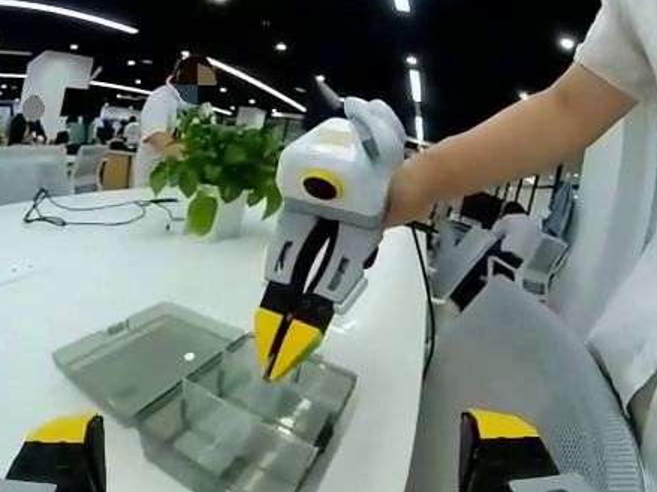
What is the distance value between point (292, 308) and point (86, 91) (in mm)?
4092

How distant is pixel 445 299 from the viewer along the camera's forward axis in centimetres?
126.7

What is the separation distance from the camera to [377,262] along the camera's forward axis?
2.846 feet

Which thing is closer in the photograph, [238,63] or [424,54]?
[424,54]

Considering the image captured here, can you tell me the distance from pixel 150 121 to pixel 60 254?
3.775ft

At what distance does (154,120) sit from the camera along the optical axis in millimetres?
1292

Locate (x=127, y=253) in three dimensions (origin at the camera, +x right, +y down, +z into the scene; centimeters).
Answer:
(-36.9, 0.6, 49.9)

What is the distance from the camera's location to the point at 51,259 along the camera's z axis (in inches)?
15.17

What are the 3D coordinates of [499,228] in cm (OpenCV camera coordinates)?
(144.1, -18.2, 237.4)

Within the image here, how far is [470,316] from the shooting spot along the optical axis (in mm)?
409

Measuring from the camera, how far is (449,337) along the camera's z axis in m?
0.423

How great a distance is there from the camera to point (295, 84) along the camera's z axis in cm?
506.1

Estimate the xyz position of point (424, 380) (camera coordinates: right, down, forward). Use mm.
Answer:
(135, 176, 384)

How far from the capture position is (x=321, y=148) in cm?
18.4

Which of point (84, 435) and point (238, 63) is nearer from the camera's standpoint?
point (84, 435)

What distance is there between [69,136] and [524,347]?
417.9cm

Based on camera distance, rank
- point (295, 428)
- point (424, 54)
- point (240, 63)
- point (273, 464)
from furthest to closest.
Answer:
point (240, 63)
point (424, 54)
point (295, 428)
point (273, 464)

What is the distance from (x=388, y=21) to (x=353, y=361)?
158.24 inches

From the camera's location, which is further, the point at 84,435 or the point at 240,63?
the point at 240,63

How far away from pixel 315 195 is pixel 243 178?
51.3 centimetres

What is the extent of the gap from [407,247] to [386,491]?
1063 mm

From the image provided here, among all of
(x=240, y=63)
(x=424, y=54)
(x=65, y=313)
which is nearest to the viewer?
(x=65, y=313)

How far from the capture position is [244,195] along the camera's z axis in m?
0.744
